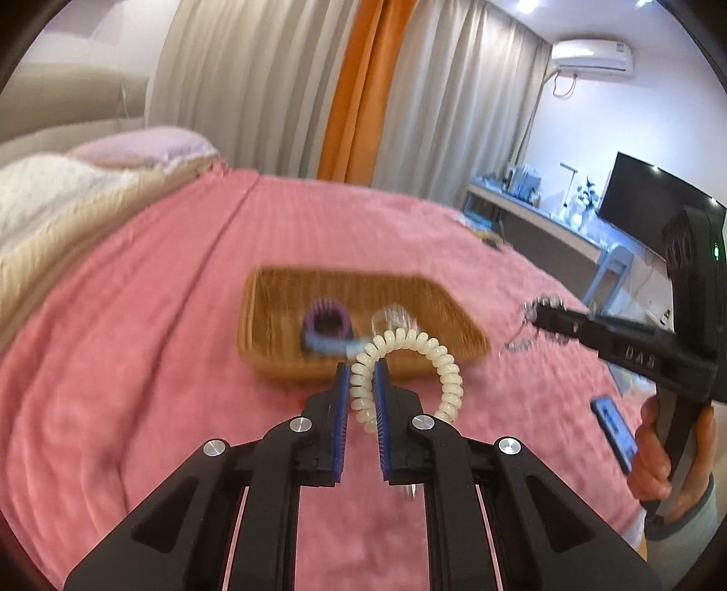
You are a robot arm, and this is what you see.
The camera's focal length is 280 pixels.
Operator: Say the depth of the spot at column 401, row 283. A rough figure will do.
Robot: 43 centimetres
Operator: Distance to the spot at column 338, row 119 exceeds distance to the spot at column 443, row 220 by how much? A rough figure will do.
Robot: 50 centimetres
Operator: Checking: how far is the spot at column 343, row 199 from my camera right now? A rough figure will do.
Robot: 108 centimetres
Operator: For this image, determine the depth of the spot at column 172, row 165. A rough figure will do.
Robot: 62 centimetres
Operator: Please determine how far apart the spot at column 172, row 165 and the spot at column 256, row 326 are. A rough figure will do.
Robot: 72 centimetres
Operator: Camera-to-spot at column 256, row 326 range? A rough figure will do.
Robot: 27 centimetres
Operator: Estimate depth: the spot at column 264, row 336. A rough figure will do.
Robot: 31 centimetres
